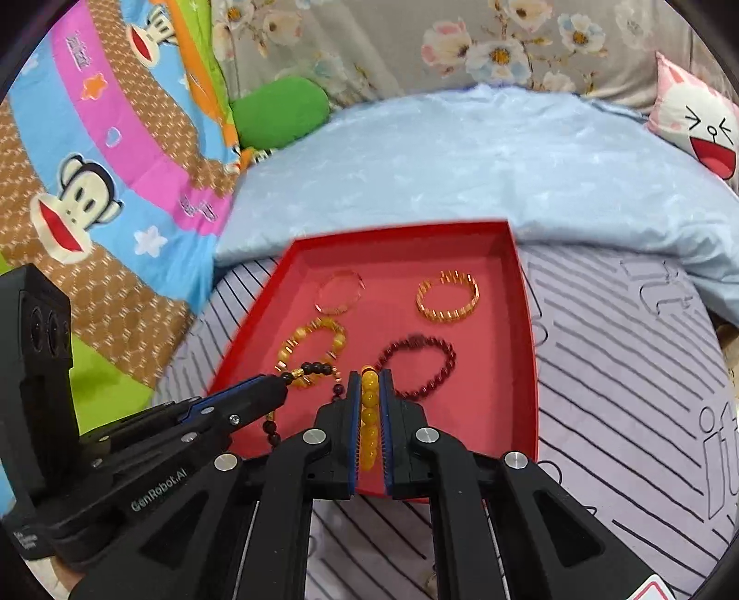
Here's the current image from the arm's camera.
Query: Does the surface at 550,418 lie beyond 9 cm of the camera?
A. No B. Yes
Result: B. Yes
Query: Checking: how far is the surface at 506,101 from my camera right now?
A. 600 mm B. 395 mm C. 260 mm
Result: A. 600 mm
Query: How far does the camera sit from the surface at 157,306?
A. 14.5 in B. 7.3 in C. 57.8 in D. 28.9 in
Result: A. 14.5 in
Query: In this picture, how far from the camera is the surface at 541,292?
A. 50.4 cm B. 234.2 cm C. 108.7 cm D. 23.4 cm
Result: D. 23.4 cm
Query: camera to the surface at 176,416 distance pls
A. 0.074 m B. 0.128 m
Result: B. 0.128 m
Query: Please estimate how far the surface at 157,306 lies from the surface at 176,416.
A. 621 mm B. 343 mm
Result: B. 343 mm
